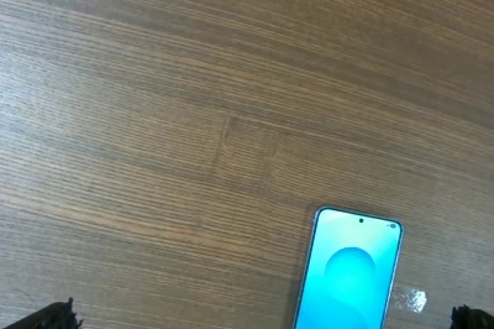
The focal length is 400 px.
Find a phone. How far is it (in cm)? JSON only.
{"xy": [355, 240], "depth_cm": 30.1}
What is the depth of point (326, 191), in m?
0.305
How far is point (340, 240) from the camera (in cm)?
29.9
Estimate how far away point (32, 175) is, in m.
0.265
